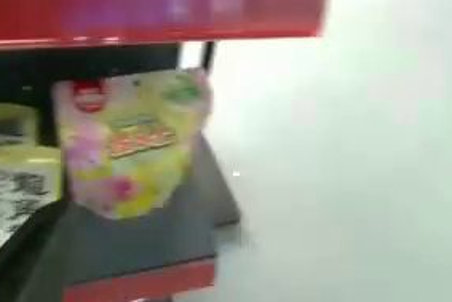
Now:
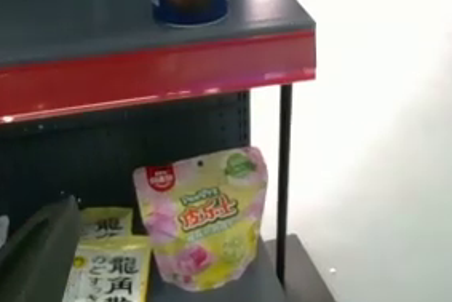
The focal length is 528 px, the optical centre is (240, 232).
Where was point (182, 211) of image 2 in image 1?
[110, 137]
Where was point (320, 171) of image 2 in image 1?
[230, 63]
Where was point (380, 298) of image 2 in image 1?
[281, 208]
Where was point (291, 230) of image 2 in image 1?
hidden
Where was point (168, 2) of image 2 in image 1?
out of view
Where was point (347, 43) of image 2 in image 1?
out of view
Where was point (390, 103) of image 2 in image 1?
out of view
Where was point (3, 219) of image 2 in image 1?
out of view
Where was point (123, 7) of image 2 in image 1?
out of view
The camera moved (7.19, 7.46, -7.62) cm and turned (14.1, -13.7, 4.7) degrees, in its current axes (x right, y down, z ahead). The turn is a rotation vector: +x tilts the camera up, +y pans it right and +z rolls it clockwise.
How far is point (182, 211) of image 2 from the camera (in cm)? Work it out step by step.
In image 1: (110, 137)
Lens distortion: small
Without the rotation = (110, 137) rotated by (-14.1, 13.7, -4.7) degrees = (238, 275)
Parallax in y = 275 - 211 = 64 px
Pixels from centre = 275 - 232 = 43 px
Depth = (focal length × move down - pixels from centre × move ahead) / parallax = (528 × 7.46 - 43 × (-7.62)) / 64 = (3938.88 - (-327.66)) / 64 = 4266.54 / 64 = 66.7 cm
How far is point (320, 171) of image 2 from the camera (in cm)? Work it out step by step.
In image 1: (230, 63)
Lens distortion: small
Without the rotation = (230, 63) rotated by (-14.1, 13.7, -4.7) degrees = (348, 193)
Parallax in x = 348 - 320 = 28 px
Pixels from centre = 348 - 240 = 108 px
Depth = (focal length × move right - pixels from centre × move ahead) / parallax = (528 × 7.19 - 108 × (-7.62)) / 28 = (3796.32 - (-822.96)) / 28 = 4619.28 / 28 = 165.0 cm
